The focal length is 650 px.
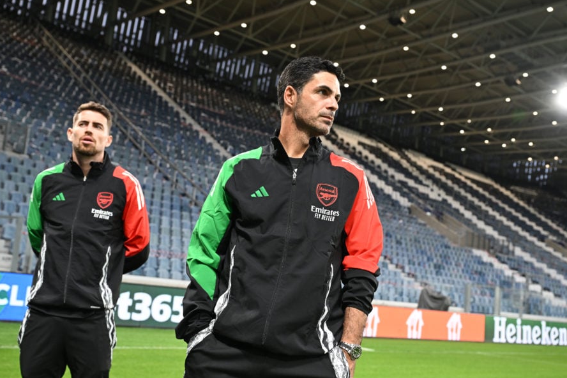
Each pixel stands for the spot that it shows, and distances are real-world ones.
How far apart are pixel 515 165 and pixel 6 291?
42.4m

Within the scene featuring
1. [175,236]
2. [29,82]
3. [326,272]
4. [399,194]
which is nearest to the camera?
[326,272]

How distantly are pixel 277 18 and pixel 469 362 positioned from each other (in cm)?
1765

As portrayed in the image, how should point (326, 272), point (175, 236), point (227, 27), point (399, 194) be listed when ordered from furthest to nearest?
point (399, 194) > point (227, 27) > point (175, 236) > point (326, 272)

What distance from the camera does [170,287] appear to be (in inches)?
510

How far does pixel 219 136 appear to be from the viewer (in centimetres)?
2503

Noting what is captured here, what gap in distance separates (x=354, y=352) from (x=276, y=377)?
295 millimetres

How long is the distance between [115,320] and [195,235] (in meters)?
10.5

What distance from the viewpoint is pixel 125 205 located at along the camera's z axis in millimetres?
3592

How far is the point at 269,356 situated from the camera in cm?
221

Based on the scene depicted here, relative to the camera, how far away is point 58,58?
76.6ft

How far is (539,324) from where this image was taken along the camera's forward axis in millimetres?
20442

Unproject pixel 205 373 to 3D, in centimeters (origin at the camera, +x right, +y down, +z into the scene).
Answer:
(-27, 63, 224)

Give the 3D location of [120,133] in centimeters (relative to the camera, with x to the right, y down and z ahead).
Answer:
(-528, -182, 2126)

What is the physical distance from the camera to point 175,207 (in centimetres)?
1850

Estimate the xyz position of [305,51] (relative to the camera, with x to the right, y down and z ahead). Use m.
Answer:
(0.95, -5.95, 28.28)

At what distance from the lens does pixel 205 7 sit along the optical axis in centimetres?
2589

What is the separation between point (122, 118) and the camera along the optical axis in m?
21.9

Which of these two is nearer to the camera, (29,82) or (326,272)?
(326,272)

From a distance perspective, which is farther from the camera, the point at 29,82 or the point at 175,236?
the point at 29,82

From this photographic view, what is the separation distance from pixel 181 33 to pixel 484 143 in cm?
2059

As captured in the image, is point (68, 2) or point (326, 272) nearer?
point (326, 272)

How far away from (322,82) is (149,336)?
31.7 feet
